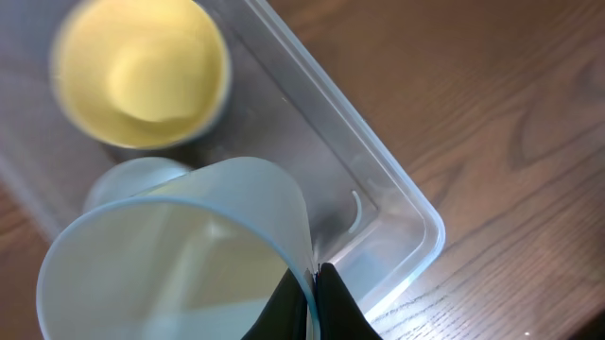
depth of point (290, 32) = 285 mm.
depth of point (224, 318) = 120 mm.
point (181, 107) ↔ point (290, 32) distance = 120 mm.
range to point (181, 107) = 265 mm.
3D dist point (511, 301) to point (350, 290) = 152 mm.
